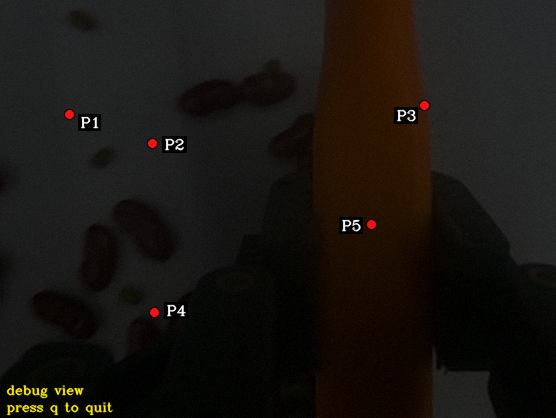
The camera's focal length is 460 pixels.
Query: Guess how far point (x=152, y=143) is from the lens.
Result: 12.3cm
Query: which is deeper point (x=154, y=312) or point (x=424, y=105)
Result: point (x=154, y=312)
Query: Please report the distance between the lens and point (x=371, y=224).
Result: 6.8cm
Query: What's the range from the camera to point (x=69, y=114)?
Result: 11.7cm
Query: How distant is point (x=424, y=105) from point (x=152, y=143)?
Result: 7.5cm
